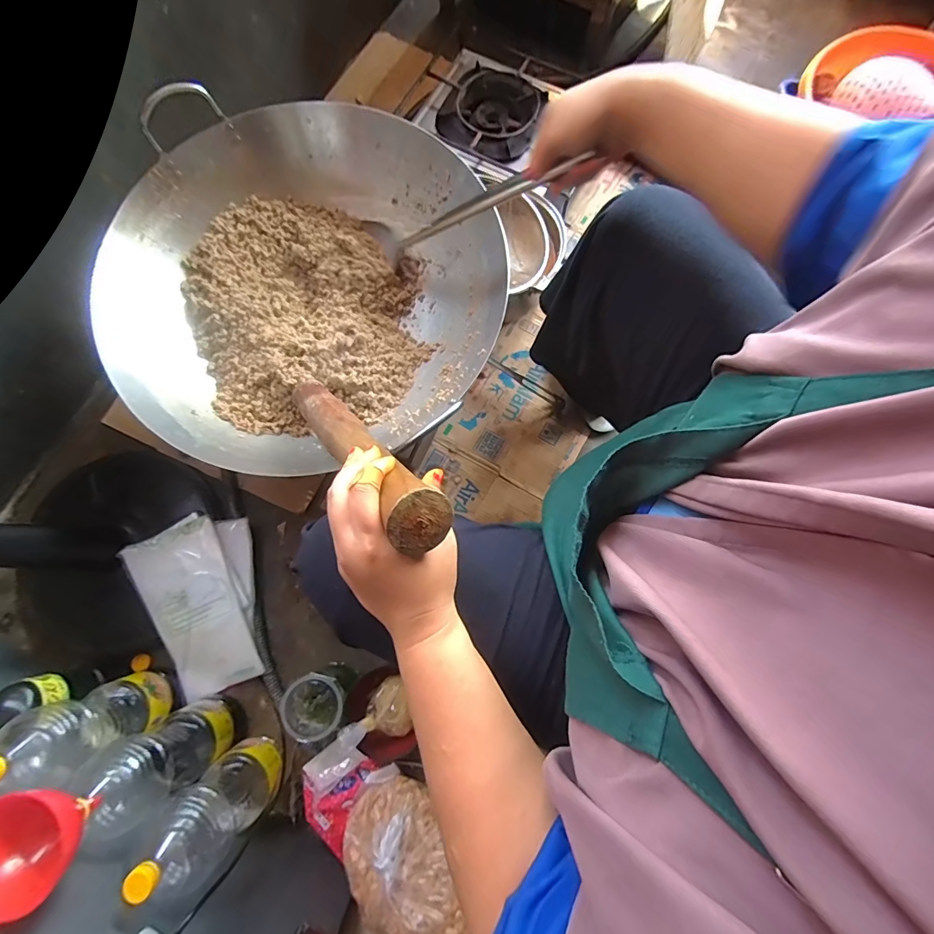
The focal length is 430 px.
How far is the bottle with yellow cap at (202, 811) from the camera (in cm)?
57.9
